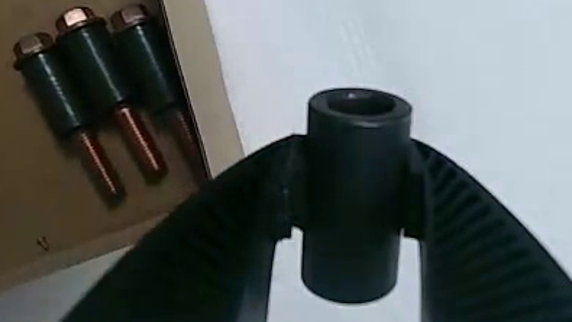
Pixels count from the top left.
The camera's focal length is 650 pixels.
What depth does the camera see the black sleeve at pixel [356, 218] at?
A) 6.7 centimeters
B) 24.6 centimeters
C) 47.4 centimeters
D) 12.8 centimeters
D)
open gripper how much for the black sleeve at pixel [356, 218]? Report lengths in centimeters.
2.1 centimeters.
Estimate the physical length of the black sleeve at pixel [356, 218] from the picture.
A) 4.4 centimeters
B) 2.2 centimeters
A)
